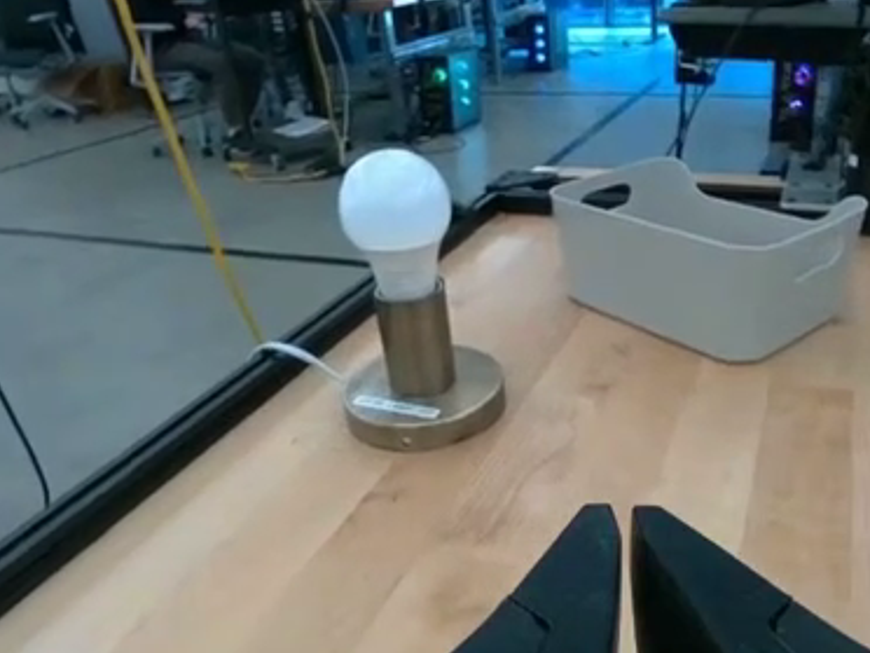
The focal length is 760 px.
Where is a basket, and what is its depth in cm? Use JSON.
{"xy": [716, 272], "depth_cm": 47.2}
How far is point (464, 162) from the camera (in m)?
3.644
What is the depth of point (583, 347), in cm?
53.1
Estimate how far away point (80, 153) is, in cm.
482.1
